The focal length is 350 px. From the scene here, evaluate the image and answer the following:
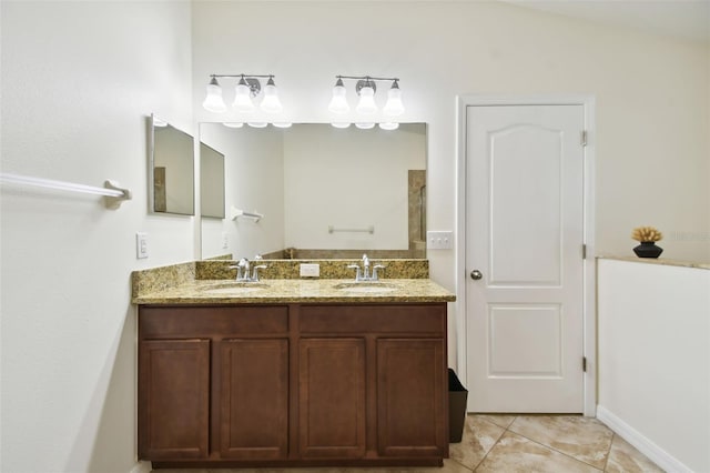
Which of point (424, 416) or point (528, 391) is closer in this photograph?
point (424, 416)

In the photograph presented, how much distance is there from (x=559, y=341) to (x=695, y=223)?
112 centimetres

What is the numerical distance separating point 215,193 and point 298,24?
3.96ft

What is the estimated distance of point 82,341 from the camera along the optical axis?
1305 mm

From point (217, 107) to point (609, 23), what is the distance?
2487 millimetres

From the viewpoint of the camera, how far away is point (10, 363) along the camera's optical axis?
1.03 meters

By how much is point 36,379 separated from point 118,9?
4.87 ft

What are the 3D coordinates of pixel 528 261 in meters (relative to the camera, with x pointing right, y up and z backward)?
(1.10, -0.16, -2.21)

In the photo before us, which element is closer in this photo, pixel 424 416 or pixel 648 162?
pixel 424 416

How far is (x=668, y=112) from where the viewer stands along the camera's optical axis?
7.22 feet

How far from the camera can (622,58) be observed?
7.25 ft

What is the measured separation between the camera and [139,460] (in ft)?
5.35

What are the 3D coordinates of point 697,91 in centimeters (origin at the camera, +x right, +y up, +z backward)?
(215, 91, -219)

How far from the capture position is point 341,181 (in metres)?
2.28

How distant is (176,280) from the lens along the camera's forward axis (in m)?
1.95

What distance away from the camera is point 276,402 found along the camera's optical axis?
63.5 inches

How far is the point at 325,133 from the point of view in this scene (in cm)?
226

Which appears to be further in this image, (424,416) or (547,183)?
(547,183)

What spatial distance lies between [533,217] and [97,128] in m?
2.31

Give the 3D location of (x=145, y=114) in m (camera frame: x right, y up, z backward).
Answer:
(-1.03, 0.60, -1.71)

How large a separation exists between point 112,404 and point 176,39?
1.95 metres
